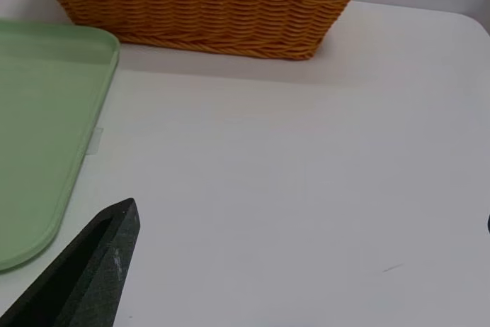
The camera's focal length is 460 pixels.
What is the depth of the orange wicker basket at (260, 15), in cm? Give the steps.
True size ≈ 23.2 cm
Edges: (70, 17), (337, 17)
Apparent size = 337 − 70 = 267 px
Depth = focal length × true size ÷ apparent size = 460 × 23.2 ÷ 267 = 40.0 cm
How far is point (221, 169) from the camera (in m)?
0.323
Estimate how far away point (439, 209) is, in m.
0.325
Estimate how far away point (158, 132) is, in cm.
34.2
